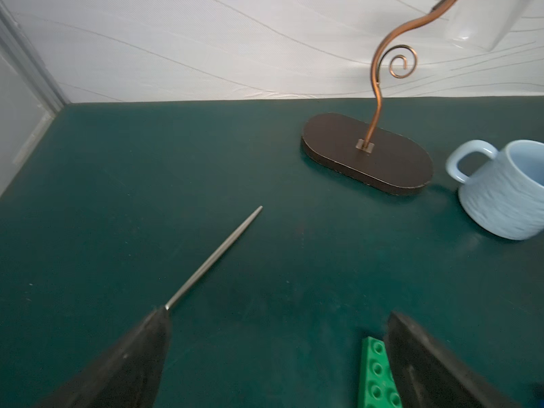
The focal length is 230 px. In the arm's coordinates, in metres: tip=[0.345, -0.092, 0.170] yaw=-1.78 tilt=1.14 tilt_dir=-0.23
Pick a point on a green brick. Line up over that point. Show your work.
Green brick: at (378, 391)
Spot straight below the gripper: (271, 365)
Offset right in the image ≈ 0.096 m
Offset up in the image ≈ -0.019 m
Image right, in the arm's axes = (cos(yaw), sin(yaw)) = (cos(-1.78), sin(-1.78)) = (-0.208, -0.978)
Image up, in the arm's axes = (-sin(yaw), cos(yaw)) = (0.978, -0.208)
Move = offset right × image right + offset up × image up = 0.096 × (-0.208, -0.978) + (-0.019) × (0.978, -0.208) = (-0.039, -0.090) m
New position = tip + move = (0.345, -0.092) + (-0.039, -0.090) = (0.306, -0.182) m
Length of the move = √((-0.039)² + (-0.090)²) = 0.098 m
Already lined up (within 0.02 m)? 0.098 ≥ 0.02, so no
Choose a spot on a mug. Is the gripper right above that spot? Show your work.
Mug: at (527, 187)
Spot straight below the gripper: (271, 365)
Offset right in the image ≈ 0.293 m
Offset up in the image ≈ 0.152 m
Image right, in the arm's axes = (cos(yaw), sin(yaw)) = (cos(-1.78), sin(-1.78)) = (-0.208, -0.978)
Image up, in the arm's axes = (-sin(yaw), cos(yaw)) = (0.978, -0.208)
Move = offset right × image right + offset up × image up = 0.293 × (-0.208, -0.978) + 0.152 × (0.978, -0.208) = (0.088, -0.318) m
New position = tip + move = (0.345, -0.092) + (0.088, -0.318) = (0.433, -0.410) m
Length of the move = √(0.088² + (-0.318)²) = 0.330 m
Lined up (within 0.02 m)? 0.330 ≥ 0.02, so no
